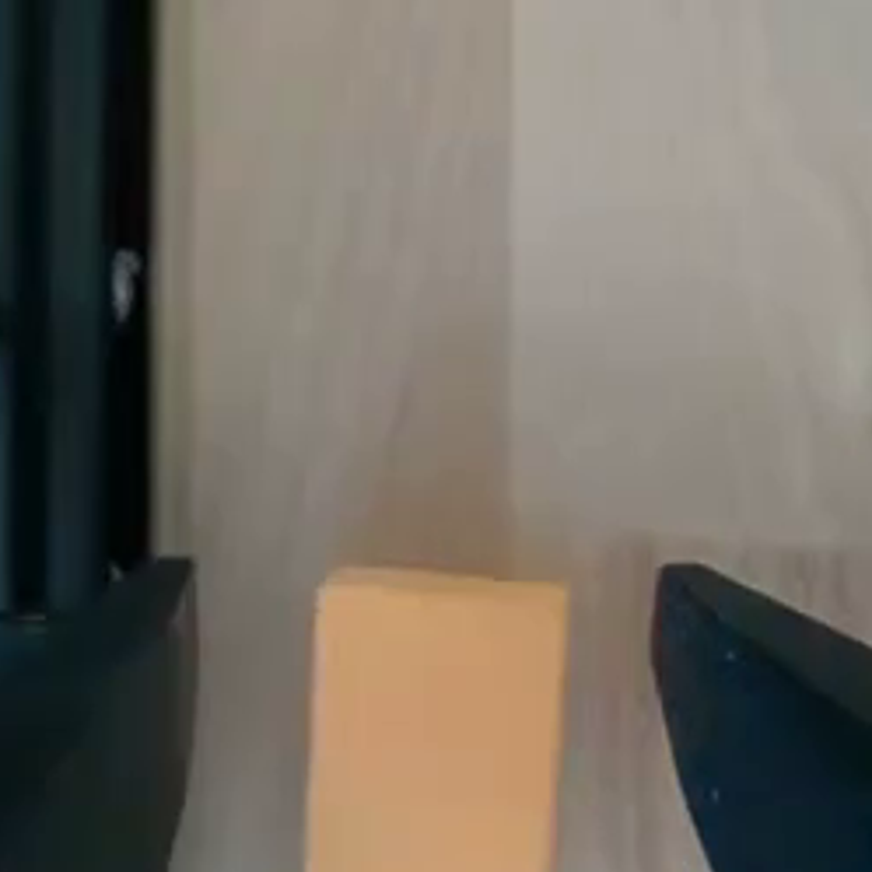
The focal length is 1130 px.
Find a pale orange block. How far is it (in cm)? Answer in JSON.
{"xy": [439, 653], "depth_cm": 13.9}
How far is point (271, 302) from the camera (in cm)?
16.6
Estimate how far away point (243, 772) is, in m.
0.167
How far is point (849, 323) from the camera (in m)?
0.144
